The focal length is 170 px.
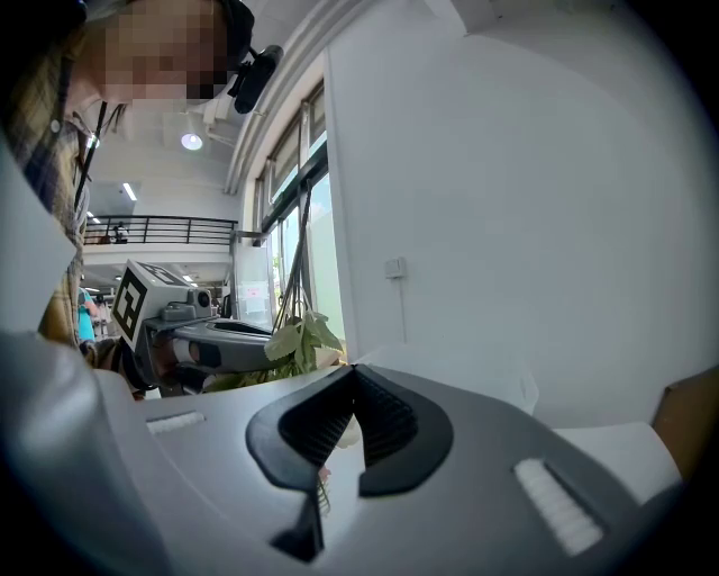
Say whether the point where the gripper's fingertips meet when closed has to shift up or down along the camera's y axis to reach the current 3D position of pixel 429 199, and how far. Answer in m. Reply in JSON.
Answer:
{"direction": "up", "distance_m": 0.387}

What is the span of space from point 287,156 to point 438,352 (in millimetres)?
3881

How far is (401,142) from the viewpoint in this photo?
2.159ft

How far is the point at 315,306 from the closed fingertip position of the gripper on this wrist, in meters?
1.845

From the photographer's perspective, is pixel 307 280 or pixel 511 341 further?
pixel 307 280

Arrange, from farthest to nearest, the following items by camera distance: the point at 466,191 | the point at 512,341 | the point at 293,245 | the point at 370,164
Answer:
the point at 293,245, the point at 370,164, the point at 466,191, the point at 512,341

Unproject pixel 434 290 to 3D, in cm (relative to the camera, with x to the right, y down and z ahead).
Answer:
(29.1, 2.5, 61.6)

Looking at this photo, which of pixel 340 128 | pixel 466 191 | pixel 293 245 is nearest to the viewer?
pixel 466 191

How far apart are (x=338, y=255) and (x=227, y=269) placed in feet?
22.673

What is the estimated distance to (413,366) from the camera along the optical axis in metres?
0.675

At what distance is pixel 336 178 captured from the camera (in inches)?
38.73

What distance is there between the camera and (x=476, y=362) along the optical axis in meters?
0.495

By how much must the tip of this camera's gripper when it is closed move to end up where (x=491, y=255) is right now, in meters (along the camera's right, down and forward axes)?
(0.439, -0.144, 0.358)

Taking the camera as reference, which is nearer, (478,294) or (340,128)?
(478,294)

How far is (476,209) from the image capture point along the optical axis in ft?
1.589

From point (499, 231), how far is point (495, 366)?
0.445 m

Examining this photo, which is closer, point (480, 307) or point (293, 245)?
point (480, 307)

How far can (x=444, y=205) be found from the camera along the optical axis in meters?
0.565

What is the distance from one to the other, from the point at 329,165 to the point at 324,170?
804mm

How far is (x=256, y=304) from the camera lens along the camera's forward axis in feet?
9.410

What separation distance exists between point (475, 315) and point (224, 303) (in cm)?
487.1

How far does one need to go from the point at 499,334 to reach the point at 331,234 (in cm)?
148.0

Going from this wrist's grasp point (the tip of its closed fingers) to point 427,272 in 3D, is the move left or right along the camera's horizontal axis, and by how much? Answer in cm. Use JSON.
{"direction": "right", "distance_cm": 27.7}

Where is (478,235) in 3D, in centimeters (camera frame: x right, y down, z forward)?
(40.3, -16.3, 49.2)

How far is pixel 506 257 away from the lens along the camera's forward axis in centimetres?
43.1

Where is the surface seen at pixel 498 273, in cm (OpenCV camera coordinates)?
(44.7, -3.3, 45.2)

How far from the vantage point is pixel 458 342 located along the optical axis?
1.792 ft
